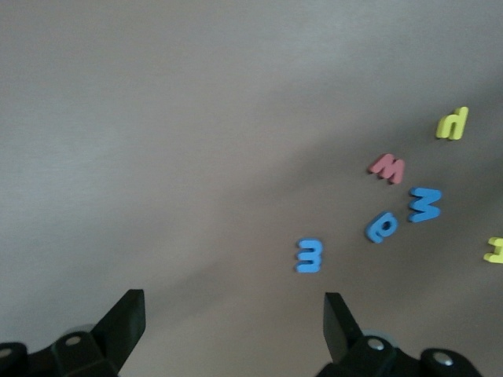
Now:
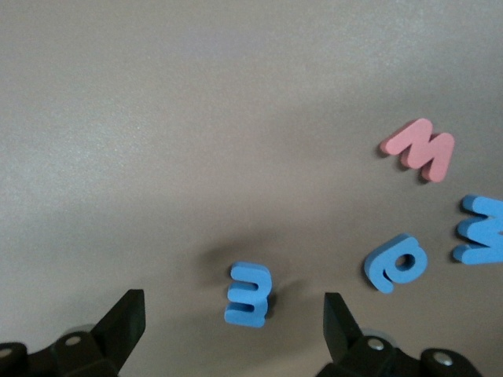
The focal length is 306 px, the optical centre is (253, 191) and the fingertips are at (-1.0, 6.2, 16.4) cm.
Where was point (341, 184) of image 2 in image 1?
[350, 190]
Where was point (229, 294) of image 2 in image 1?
[299, 256]
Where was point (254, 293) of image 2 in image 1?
[312, 253]
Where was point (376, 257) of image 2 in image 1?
[371, 225]
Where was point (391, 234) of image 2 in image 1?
[377, 212]
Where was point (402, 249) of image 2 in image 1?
[384, 219]
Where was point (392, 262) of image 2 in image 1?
[380, 226]
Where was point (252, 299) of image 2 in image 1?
[312, 257]
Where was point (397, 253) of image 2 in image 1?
[382, 221]
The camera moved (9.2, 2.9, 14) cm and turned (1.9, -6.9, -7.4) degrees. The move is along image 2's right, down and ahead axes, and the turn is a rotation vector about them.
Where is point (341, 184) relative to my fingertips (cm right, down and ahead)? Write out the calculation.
Match in image 1: (350, 190)
Lens distortion: small
Corrected for the turn = (350, 190) rotated by (-1.9, 6.9, 7.4) degrees = (391, 216)
Parallax in x = 391 - 341 = 50 px
Pixels from centre = 391 - 253 = 138 px
Depth = (focal length × move right - pixels from centre × move ahead) / parallax = (306 × 9.2 - 138 × 14) / 50 = (2815.2 - 1932) / 50 = 883.2 / 50 = 17.7 cm
Right of the camera = (x - centre x) × depth / focal length = (341 - 253) × 17.7 / 306 = 5.1 cm
Down from the camera = (y - centre y) × depth / focal length = (184 - 191) × 17.7 / 306 = -0.4 cm
From the fingertips = (right, down, depth) - fingertips = (5.1, -0.4, 17.7) - (-1.0, 6.2, 16.4) = (6.1, -6.6, 1.3) cm
Between the fingers? no
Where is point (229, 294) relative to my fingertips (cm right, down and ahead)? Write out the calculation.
Match in image 1: (299, 256)
Lens distortion: small
Corrected for the turn = (299, 256) rotated by (-1.9, 6.9, 7.4) degrees = (328, 276)
Parallax in x = 328 - 229 = 99 px
Pixels from centre = 328 - 253 = 75 px
Depth = (focal length × move right - pixels from centre × move ahead) / parallax = (306 × 9.2 - 75 × 14) / 99 = (2815.2 - 1050) / 99 = 1765.2 / 99 = 17.8 cm
Right of the camera = (x - centre x) × depth / focal length = (229 - 253) × 17.8 / 306 = -1.4 cm
Down from the camera = (y - centre y) × depth / focal length = (294 - 191) × 17.8 / 306 = 6.0 cm
From the fingertips = (right, down, depth) - fingertips = (-1.4, 6.0, 17.8) - (-1.0, 6.2, 16.4) = (-0.4, -0.2, 1.4) cm
Between the fingers? maybe
